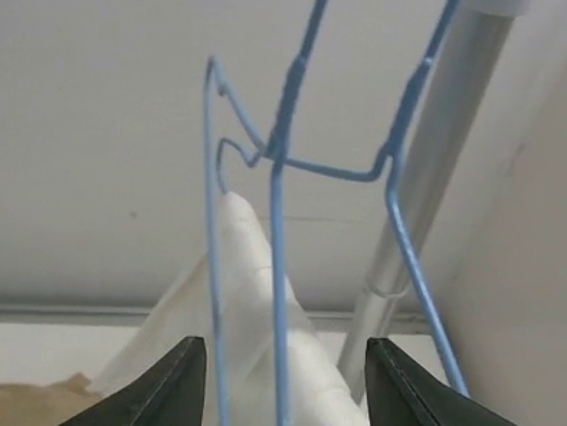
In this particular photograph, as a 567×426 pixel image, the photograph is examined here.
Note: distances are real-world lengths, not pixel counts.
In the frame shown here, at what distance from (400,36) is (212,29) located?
19.4 centimetres

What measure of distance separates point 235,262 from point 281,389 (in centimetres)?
7.7

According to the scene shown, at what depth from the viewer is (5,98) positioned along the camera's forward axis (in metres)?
0.602

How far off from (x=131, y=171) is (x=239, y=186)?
12.9 cm

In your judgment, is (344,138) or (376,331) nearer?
(376,331)

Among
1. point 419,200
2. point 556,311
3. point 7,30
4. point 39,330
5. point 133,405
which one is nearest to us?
point 133,405

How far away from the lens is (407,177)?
0.236m

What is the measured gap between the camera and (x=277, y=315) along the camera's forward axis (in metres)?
0.275

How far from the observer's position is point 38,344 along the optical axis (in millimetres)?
703

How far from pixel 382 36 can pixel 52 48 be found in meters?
0.333

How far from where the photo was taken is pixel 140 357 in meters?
0.368

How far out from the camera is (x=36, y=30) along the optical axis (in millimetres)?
564

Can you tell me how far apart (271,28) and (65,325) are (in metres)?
0.459

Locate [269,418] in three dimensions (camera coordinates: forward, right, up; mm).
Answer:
(261, -6, -97)

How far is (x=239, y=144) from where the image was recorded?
663 millimetres

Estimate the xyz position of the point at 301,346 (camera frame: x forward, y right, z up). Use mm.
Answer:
(268, 9, -64)

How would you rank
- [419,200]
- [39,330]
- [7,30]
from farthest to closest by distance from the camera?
1. [39,330]
2. [7,30]
3. [419,200]

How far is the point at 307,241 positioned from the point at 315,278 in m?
0.076

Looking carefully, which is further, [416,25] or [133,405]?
[416,25]

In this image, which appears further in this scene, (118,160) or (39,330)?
(39,330)

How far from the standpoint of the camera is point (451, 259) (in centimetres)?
82.5

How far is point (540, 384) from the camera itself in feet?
2.134

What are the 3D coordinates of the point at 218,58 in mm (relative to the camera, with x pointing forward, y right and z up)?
(603, -68, 159)
